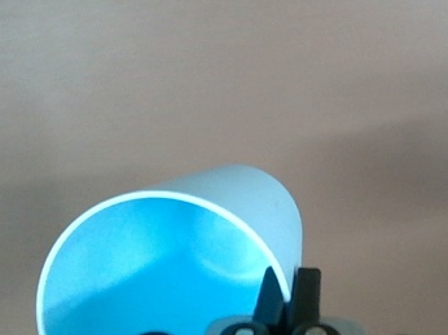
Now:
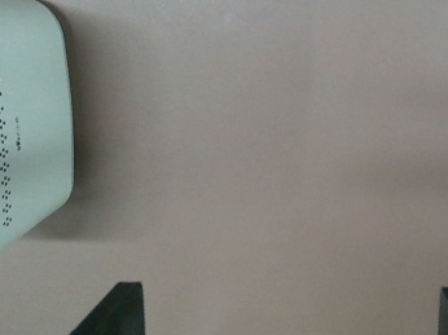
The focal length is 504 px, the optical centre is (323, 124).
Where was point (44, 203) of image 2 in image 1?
out of view
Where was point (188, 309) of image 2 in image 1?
out of view
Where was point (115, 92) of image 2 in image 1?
out of view
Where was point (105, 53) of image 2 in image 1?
out of view
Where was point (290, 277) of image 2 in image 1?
out of view
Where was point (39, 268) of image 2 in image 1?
out of view
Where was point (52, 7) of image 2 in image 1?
out of view
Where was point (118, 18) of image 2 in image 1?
out of view
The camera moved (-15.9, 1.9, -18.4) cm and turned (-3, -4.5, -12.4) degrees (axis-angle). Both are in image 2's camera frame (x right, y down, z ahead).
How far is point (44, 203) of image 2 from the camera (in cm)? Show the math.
Match in image 1: out of view, so can't triangulate
Depth by eye ≈ 52.8 cm
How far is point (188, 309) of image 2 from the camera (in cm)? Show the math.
Match in image 1: out of view, so can't triangulate
Depth by eye ≈ 63.8 cm
